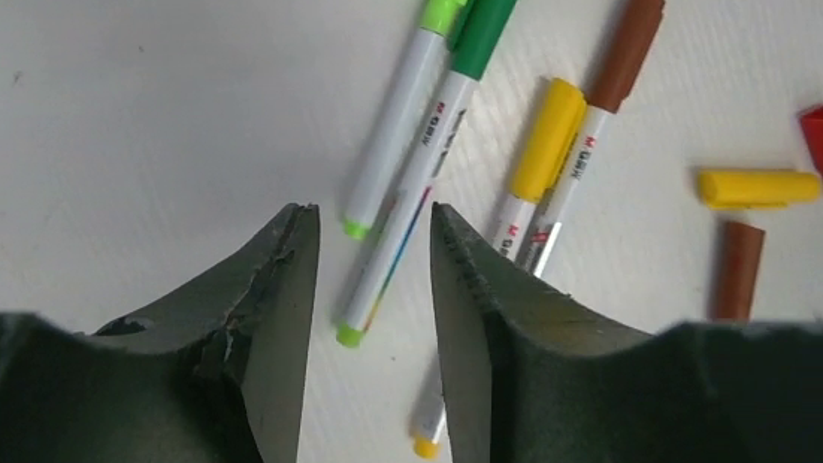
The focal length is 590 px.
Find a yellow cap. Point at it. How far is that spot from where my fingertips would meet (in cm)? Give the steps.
Where the fingertips would meet: at (373, 215), depth ≈ 14.9 cm
Yellow cap: at (725, 190), depth ≈ 20.0 cm
Forward = object depth − fingertip depth = 20.0 − 14.9 = 5.1 cm
Right of the fingertips ≈ 12.2 cm
Down from the fingertips ≈ -0.2 cm
Total distance = √(forward² + right² + down²) = √(5.1² + 12.2² + (-0.2)²) = 13.2 cm
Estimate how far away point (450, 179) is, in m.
0.201
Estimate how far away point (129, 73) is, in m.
0.187
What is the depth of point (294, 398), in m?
0.108
